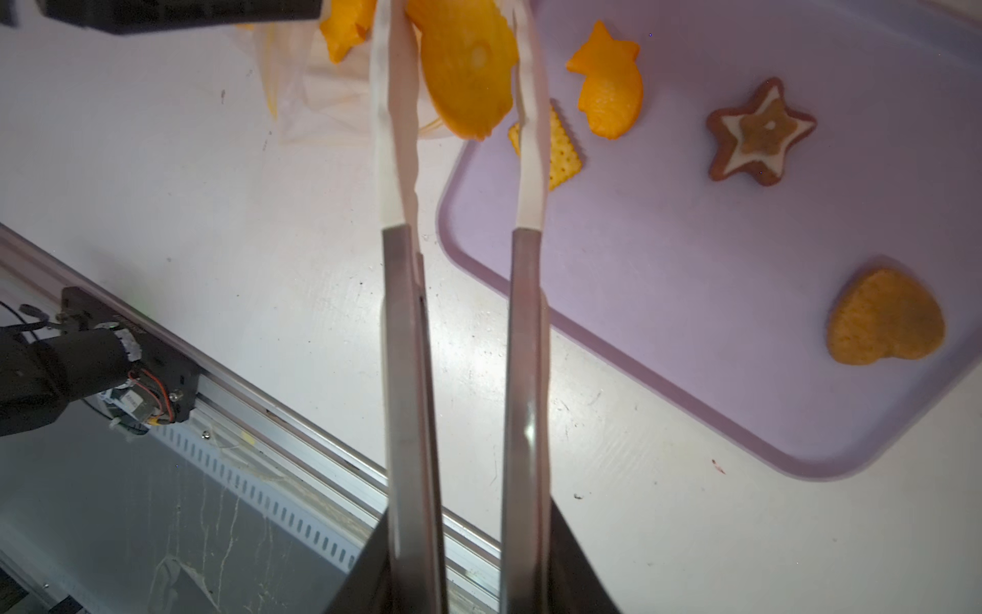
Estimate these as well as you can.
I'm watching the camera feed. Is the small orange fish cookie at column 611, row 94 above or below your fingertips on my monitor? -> Above.
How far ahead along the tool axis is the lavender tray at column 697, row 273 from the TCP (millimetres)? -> 150 millimetres.
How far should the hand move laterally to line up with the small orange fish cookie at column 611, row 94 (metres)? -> 0.080 metres right.
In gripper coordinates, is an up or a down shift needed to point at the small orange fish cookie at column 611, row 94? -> Up.
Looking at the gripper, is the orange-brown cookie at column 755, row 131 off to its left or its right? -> Right.
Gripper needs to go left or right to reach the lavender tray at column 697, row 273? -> Right.
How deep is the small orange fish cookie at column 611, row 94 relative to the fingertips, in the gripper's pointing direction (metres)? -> 0.177 metres.
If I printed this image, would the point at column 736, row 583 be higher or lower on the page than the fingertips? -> Lower.
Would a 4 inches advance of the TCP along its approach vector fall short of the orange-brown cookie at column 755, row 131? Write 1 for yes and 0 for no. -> 1
